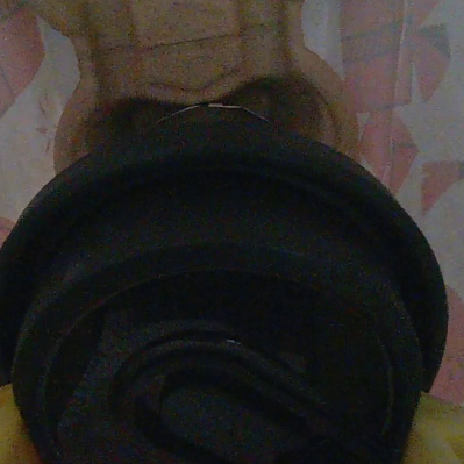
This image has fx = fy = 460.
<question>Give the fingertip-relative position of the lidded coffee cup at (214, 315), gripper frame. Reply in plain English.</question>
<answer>From the current fingertip position, the lidded coffee cup at (214, 315) is reached by moving 0.1 cm to the left, 3.2 cm up and 1.2 cm back.</answer>
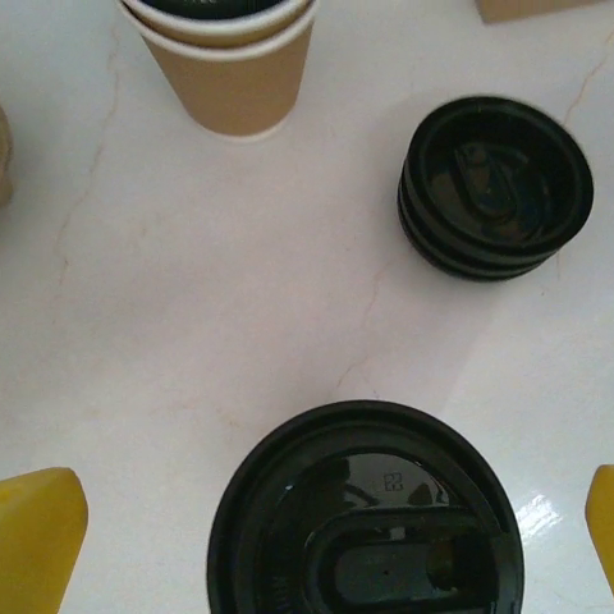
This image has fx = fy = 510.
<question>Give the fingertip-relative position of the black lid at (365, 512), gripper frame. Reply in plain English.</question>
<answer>From the current fingertip position, the black lid at (365, 512) is reached by moving 0.8 cm to the right, 3.5 cm down and 2.7 cm forward.</answer>
